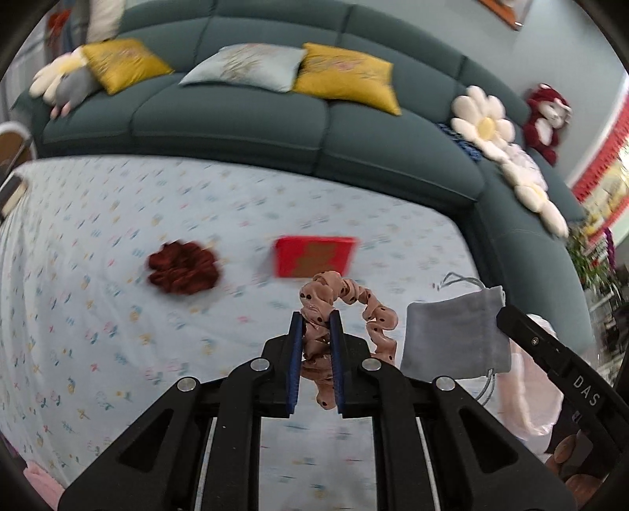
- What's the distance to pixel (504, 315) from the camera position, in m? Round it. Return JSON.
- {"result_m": 0.13}
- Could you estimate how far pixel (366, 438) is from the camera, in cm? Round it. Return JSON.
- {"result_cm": 20}
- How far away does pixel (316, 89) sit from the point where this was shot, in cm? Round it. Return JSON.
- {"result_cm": 76}
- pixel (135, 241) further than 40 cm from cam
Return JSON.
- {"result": false}
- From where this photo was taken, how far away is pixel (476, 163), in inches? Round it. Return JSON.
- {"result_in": 35}
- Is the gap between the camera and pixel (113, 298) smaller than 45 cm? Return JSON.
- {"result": true}
